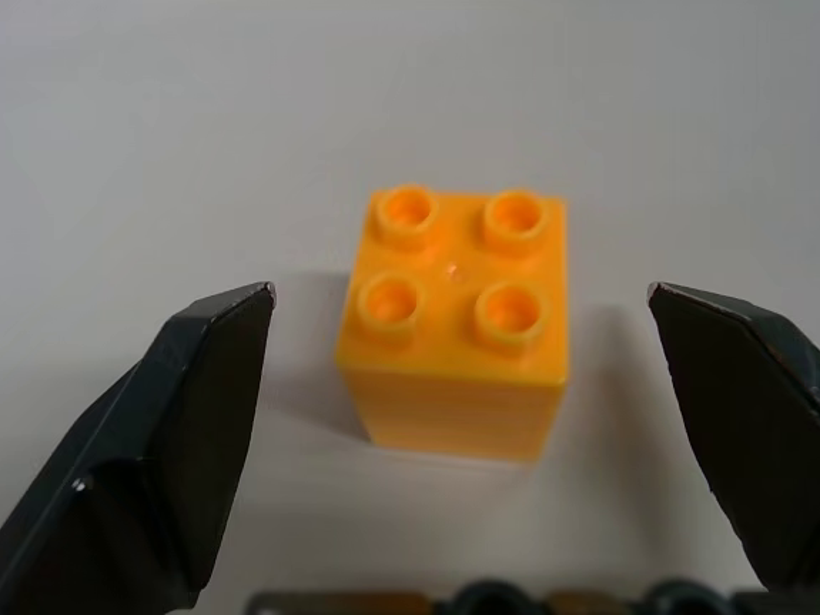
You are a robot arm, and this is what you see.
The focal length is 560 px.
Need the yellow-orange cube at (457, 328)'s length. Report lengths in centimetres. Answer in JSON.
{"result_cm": 4.3}

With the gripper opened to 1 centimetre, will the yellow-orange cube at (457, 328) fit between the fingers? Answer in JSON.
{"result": false}

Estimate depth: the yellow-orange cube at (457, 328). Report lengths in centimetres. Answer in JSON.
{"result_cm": 7.6}

